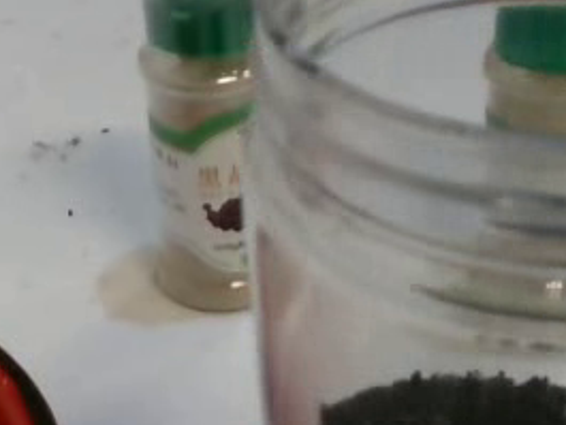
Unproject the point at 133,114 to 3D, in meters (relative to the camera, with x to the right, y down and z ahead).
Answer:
(-0.053, -0.035, 0.456)

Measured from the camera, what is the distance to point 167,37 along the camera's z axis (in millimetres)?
321

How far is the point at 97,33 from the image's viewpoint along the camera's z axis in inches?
20.06

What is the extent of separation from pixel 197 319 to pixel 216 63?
78mm

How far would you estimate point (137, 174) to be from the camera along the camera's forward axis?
1.395 feet

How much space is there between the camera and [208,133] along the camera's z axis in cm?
33.2

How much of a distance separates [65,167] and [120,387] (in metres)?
0.11

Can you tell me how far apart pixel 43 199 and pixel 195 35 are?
119 mm

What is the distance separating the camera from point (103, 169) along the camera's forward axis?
0.43 meters

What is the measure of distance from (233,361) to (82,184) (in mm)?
104

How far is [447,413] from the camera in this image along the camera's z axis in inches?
4.71

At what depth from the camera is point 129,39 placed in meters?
0.50

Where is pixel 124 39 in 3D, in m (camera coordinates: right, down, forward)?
(-0.061, -0.067, 0.503)

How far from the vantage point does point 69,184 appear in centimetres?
42.2

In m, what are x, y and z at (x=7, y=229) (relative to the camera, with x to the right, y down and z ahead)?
(-0.087, 0.005, 0.403)

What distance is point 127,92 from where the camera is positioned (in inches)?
18.47
